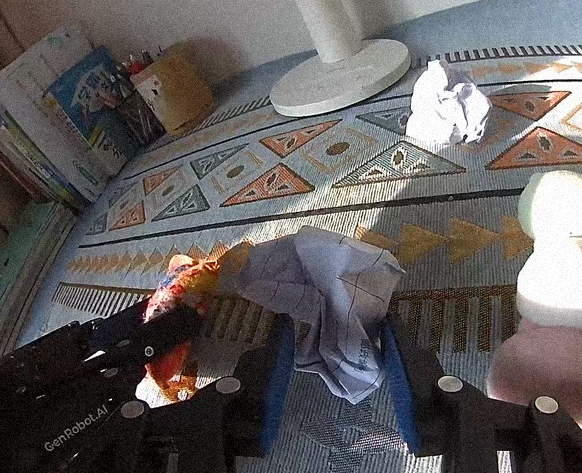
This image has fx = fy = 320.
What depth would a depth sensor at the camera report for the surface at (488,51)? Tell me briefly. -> 24.4 centimetres.
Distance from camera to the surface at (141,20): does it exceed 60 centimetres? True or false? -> false
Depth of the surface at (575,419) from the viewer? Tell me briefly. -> Somewhere near 5.6 centimetres.
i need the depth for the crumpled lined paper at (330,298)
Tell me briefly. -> Somewhere near 11.6 centimetres.
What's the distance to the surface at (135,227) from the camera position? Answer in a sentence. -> That's 32.5 centimetres.
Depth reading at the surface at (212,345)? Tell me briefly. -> Approximately 17.5 centimetres.
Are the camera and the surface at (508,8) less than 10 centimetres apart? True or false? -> false
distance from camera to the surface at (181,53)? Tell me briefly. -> Around 38.3 centimetres.
